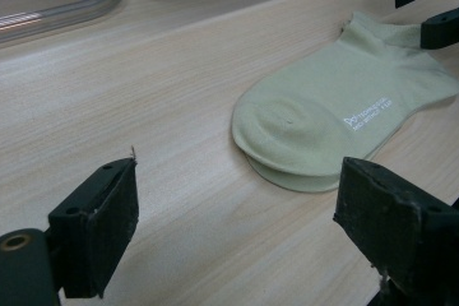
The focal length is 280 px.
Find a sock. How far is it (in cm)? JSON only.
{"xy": [329, 109], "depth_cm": 18.3}
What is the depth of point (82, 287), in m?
0.062
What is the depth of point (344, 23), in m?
0.240
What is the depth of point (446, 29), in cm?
21.8
